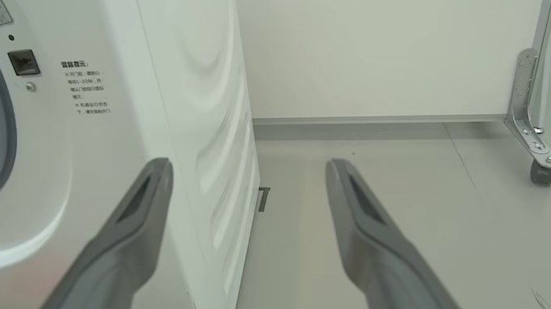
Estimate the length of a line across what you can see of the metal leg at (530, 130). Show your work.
Physical size ≈ 25.2 cm
Endpoints: (517, 67), (542, 184)
Apparent size = √((542 - 517)² + (184 - 67)²) = 120 px
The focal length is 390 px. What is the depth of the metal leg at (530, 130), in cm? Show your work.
Distance = focal length × physical size / apparent size = 390 × 25.2 / 120 = 81.9 cm
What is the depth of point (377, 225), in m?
0.088
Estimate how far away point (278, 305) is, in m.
0.641
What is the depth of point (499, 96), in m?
0.854
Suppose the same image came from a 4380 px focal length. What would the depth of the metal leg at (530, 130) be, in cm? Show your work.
Distance = focal length × physical size / apparent size = 4380 × 25.2 / 120 = 919.8 cm
